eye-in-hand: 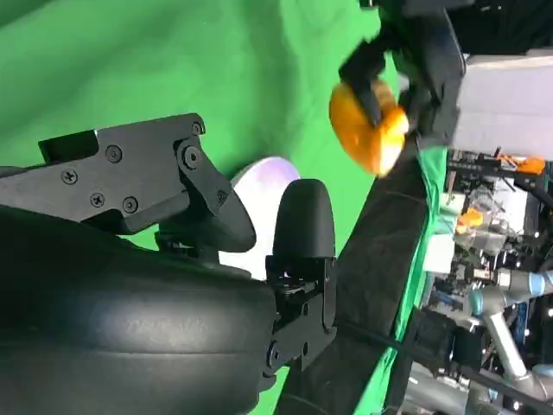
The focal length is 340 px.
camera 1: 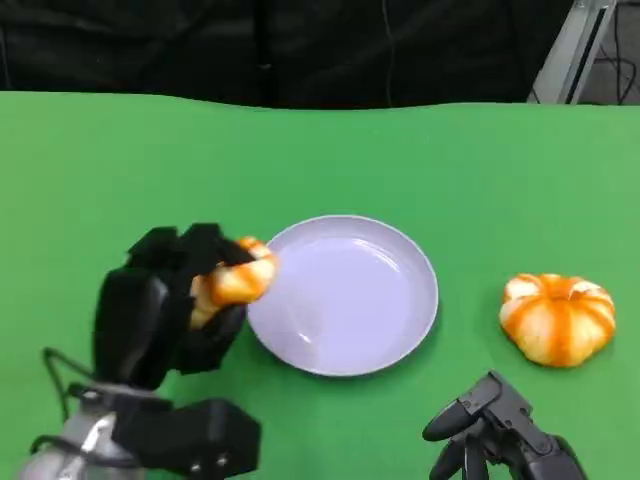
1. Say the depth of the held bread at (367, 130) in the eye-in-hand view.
About 26.0 centimetres.
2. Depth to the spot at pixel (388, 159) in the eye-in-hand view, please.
26.6 centimetres.
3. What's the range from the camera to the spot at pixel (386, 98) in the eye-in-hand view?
Roughly 26.0 centimetres.
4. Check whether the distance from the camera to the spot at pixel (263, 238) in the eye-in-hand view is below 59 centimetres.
yes
